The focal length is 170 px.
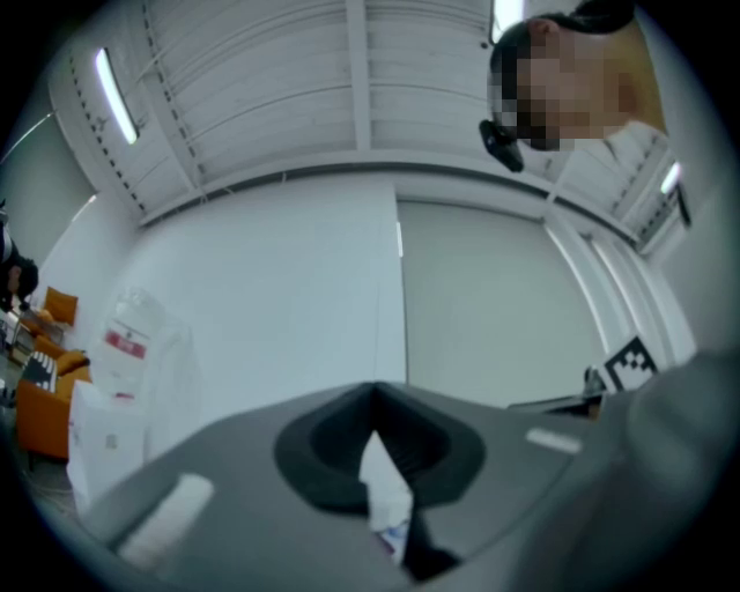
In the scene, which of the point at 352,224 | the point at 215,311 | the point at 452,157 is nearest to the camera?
the point at 215,311

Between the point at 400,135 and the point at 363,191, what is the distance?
2.207 ft

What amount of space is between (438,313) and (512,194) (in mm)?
1430

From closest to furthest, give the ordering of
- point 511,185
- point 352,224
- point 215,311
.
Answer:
point 215,311, point 352,224, point 511,185

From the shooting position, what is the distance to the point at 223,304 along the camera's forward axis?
655 mm

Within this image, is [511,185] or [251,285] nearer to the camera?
[251,285]

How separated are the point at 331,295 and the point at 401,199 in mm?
1101

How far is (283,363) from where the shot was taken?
0.52m

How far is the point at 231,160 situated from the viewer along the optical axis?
3.954 ft

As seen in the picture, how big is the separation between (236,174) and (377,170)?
1.33 m

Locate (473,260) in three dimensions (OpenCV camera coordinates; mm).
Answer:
(621, -217, 964)

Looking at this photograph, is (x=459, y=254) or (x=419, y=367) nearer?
(x=419, y=367)

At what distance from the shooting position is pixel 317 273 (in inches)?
28.38

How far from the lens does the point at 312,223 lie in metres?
0.92

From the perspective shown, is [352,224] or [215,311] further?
[352,224]

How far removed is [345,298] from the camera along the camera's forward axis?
649mm

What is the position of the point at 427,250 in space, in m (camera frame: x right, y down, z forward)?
(0.337, -0.279, 1.011)

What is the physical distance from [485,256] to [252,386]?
1.36 meters

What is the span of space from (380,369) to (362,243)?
57.1 centimetres

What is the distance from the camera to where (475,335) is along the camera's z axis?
721 mm

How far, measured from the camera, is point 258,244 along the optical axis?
0.86 meters

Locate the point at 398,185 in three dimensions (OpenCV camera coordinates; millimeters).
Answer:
(217, -905, 1275)

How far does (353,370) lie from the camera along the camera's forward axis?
1.674ft
